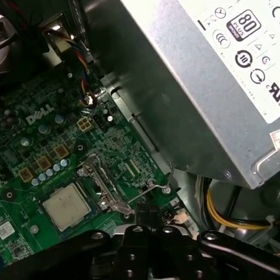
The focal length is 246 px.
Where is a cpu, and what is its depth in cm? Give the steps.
Pixel: (66, 206)
Opposite edges: (55, 190), (77, 223)
Apparent size = sqrt((77 - 55)^2 + (223 - 190)^2) = 40 px
True size ≈ 3.4 cm
Distance from the camera = focal length * true size / apparent size = 246 * 3.4 / 40 = 20.9 cm
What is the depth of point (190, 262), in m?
0.083
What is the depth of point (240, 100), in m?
0.090
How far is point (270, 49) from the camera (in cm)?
9.2
